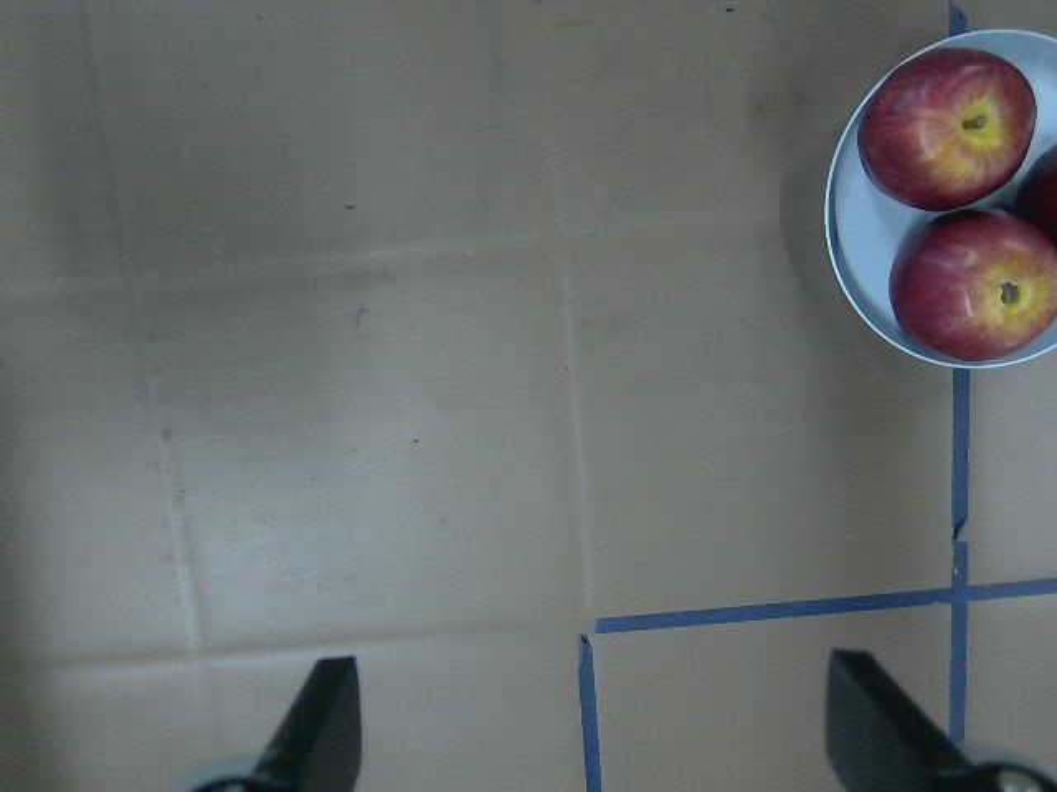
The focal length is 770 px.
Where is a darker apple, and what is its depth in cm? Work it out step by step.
Position in the image: (948, 122)
Edge pixels: (868, 102), (1025, 154)
Span in the image = √((1025 - 868)² + (154 - 102)²) = 165 px
Physical span ≈ 7.8 cm
Depth = focal length · physical span / span in the image = 770 · 7.8 / 165 = 36.4 cm
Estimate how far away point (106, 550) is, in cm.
46.3
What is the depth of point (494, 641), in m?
0.476
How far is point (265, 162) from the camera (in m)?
0.432
